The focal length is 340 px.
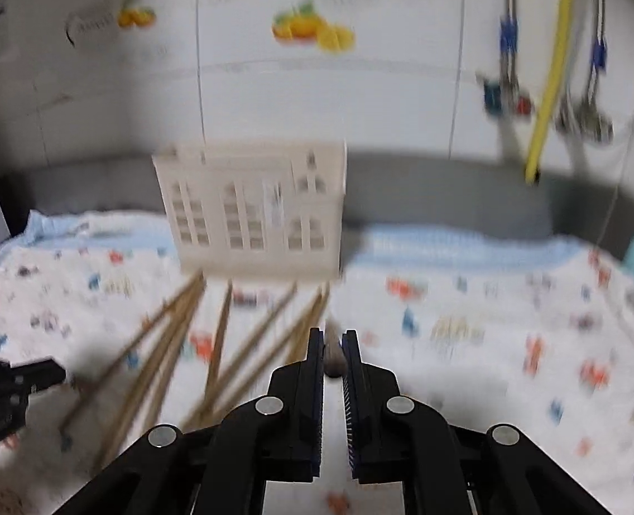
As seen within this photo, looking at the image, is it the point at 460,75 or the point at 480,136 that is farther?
the point at 480,136

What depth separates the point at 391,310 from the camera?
33.9 centimetres

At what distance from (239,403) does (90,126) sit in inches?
18.36

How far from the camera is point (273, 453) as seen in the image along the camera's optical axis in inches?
2.66

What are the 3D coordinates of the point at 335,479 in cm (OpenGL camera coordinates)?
(1.1, -15.1, -19.8)

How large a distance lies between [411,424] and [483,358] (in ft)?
0.827

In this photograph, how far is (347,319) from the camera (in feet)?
1.080

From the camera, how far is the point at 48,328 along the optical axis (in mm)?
300

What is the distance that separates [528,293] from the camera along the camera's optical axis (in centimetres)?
35.1

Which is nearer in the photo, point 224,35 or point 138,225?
point 224,35

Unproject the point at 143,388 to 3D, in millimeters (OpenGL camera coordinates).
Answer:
(-150, -112, -254)

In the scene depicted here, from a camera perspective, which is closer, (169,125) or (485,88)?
(485,88)

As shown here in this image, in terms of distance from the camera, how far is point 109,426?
0.718 ft

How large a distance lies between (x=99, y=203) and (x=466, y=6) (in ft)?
1.942

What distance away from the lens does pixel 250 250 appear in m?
0.354

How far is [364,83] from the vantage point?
1.246 ft

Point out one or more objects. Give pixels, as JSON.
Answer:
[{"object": "chopstick", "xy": [332, 355]}]

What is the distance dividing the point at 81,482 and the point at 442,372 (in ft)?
1.028
